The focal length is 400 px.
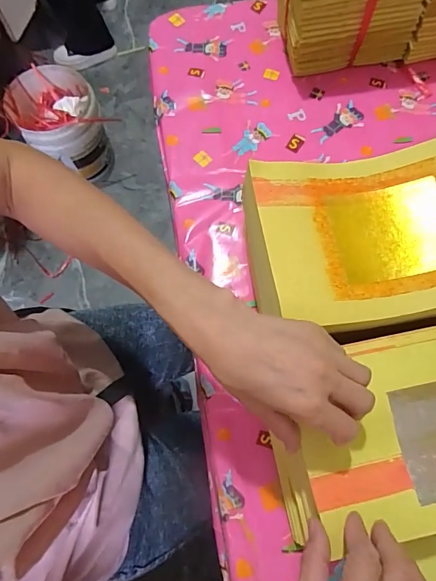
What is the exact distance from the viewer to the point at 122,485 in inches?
18.87

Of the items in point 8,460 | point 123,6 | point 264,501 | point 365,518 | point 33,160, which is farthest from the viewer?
point 123,6

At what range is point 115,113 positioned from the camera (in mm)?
1491

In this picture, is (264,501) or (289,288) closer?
(289,288)

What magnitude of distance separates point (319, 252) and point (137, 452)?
33.7cm

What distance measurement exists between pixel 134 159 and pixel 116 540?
4.053 feet

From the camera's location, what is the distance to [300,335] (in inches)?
11.02

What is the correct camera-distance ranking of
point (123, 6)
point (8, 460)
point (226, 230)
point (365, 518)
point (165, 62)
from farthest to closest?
point (123, 6) → point (165, 62) → point (226, 230) → point (365, 518) → point (8, 460)

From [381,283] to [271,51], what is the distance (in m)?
0.412

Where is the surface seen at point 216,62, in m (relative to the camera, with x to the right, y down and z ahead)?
(0.000, -0.324, 0.575)

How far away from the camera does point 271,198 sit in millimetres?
354

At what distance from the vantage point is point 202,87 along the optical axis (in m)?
0.564

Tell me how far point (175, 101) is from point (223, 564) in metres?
0.569

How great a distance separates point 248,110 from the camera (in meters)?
0.549

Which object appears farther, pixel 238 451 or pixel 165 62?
pixel 165 62

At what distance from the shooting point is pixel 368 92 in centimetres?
54.5

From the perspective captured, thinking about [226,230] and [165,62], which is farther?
[165,62]

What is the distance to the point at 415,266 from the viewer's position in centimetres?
34.7

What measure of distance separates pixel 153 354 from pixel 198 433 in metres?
0.135

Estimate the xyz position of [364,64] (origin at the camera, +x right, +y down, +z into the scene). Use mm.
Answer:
(209, -319, 557)

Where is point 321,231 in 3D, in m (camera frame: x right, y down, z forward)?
(0.094, -0.053, 0.355)

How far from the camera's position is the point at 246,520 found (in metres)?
0.397

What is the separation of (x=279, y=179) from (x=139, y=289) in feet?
0.537
